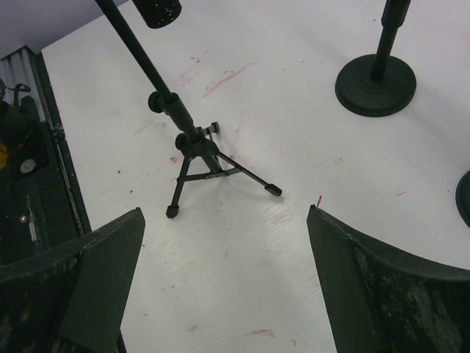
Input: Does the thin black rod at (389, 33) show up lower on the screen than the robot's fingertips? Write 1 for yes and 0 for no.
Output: 0
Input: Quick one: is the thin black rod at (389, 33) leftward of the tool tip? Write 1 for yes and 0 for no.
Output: 0
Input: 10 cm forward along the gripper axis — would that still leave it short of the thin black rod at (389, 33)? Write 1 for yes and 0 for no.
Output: 1
